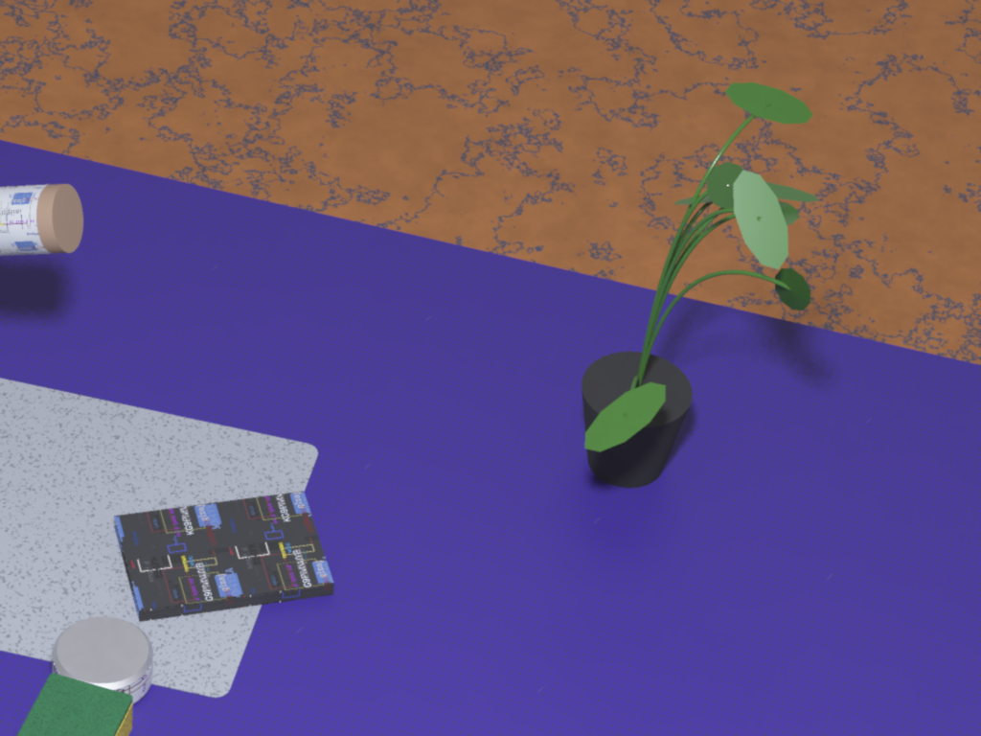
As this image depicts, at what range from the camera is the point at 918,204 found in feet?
15.518

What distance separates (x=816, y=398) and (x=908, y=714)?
40.3 centimetres

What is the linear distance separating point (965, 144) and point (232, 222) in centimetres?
184.4

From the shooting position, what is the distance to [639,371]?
9.814 ft

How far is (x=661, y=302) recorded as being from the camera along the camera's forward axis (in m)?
2.933

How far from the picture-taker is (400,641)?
113.29 inches

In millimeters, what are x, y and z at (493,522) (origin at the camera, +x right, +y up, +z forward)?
(3, -140, 2996)

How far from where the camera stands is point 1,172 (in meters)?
3.303

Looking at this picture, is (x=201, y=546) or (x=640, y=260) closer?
(x=201, y=546)

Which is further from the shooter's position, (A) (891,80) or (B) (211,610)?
(A) (891,80)

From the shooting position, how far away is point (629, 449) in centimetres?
299.8

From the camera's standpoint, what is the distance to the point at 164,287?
3196 millimetres

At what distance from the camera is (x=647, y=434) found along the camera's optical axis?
9.780 ft

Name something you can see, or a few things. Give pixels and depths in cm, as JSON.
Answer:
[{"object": "can", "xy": [105, 655], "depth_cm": 278.9}]

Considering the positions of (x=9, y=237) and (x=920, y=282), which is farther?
(x=920, y=282)

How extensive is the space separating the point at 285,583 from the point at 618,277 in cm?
172.3

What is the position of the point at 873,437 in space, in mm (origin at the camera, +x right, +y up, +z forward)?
(362, -66, 3123)

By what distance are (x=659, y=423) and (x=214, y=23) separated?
6.844 ft
